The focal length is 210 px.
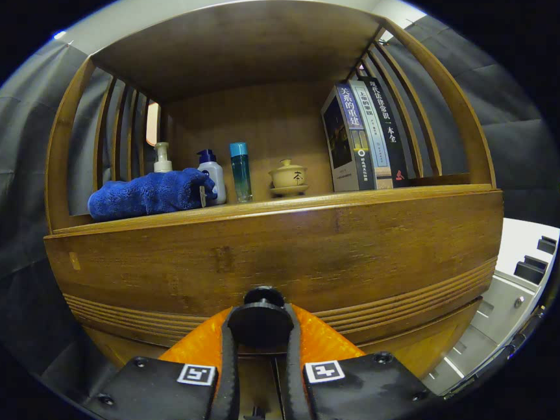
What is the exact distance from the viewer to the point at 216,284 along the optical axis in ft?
0.528

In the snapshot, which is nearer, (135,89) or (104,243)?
(104,243)

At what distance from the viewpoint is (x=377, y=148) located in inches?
13.32

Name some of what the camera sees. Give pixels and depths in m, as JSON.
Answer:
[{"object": "countertop", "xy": [360, 200], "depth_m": 0.157}, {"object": "dark blue cap", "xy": [206, 156], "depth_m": 0.449}]

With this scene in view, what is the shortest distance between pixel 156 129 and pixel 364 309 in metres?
0.644

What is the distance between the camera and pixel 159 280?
0.161m

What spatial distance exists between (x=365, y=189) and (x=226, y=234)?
27.9 cm

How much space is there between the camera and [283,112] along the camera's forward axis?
0.513 meters

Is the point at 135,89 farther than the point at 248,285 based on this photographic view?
Yes

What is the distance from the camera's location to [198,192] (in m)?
0.288

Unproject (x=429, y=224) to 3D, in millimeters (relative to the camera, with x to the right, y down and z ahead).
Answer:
(133, 11, 154)

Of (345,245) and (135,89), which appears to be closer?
(345,245)

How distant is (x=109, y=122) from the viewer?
0.281 metres

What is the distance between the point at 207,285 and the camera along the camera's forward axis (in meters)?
0.161

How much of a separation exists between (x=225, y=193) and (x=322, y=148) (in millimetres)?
276

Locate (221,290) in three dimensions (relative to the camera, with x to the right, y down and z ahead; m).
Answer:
(-0.048, 0.077, 0.161)

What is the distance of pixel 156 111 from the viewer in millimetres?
478

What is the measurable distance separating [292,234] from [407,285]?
126 millimetres
